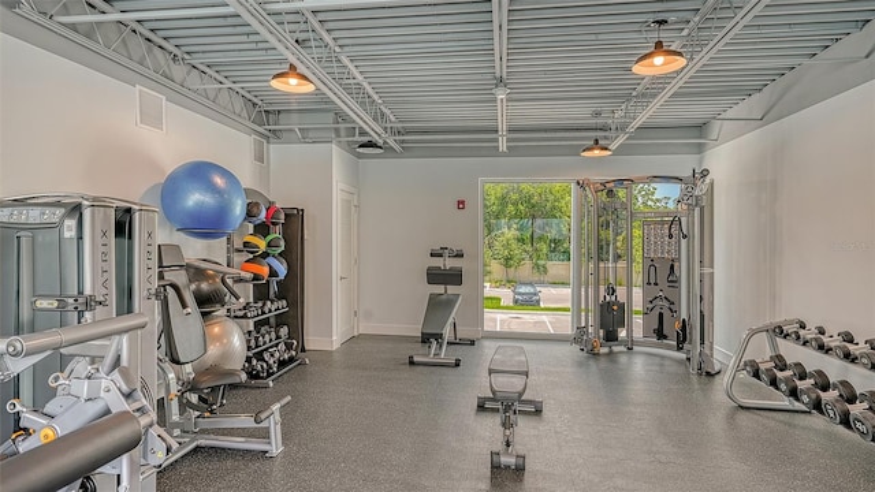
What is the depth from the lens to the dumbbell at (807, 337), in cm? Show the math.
Opposite edges: (787, 334), (824, 335)
True span parallel to the image plane ≈ 31.4 cm
Span in pixels = sqrt((824 - 787)^2 + (335 - 334)^2) = 37 px
Focal length ≈ 480 px
Distance = focal length * true span / span in pixels = 480 * 31.4 / 37 = 407.4 cm
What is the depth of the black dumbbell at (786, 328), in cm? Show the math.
Opposite edges: (771, 331), (805, 323)
True span parallel to the image plane ≈ 31.4 cm
Span in pixels = sqrt((805 - 771)^2 + (331 - 323)^2) = 35 px
Distance = focal length * true span / span in pixels = 480 * 31.4 / 35 = 430.6 cm
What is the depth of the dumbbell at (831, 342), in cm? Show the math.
Opposite edges: (808, 344), (853, 340)
True span parallel to the image plane ≈ 35.9 cm
Span in pixels = sqrt((853 - 808)^2 + (344 - 340)^2) = 45 px
Distance = focal length * true span / span in pixels = 480 * 35.9 / 45 = 382.9 cm
